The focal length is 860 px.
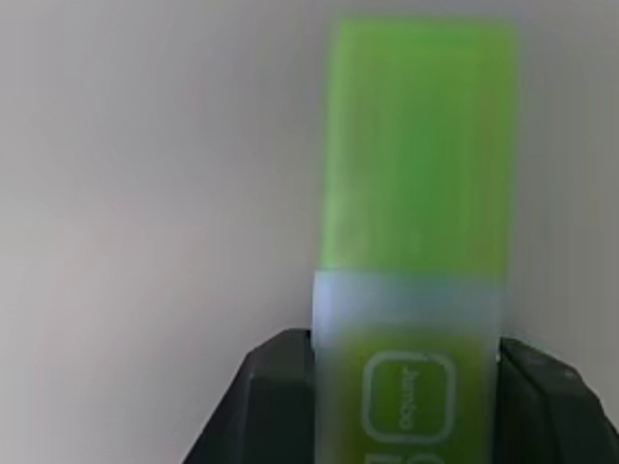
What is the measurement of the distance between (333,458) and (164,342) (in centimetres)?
3.3

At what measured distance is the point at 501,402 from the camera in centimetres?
10.8

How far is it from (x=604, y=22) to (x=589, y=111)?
1.2 centimetres

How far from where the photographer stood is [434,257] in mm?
106

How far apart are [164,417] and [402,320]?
4.1 cm

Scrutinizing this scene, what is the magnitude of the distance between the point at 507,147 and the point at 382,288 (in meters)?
0.024

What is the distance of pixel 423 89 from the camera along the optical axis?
109 mm

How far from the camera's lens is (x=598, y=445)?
9.0cm

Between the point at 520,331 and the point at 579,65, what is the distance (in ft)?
0.124

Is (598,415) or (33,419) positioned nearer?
(598,415)

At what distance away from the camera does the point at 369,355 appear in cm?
10.6

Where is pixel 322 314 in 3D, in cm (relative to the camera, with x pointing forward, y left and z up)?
(10.8, -0.2, -1.1)

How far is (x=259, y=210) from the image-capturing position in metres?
0.125

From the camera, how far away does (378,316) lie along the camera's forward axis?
106mm

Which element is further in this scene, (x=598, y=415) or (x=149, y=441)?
(x=149, y=441)

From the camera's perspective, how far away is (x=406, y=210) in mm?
107

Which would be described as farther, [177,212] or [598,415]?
[177,212]

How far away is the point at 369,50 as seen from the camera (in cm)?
11.0

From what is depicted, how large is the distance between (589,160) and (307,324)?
4.6cm

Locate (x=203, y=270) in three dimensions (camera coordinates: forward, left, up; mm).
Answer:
(125, 15, -6)

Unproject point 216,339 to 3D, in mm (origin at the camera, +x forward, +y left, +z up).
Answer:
(124, 14, -16)
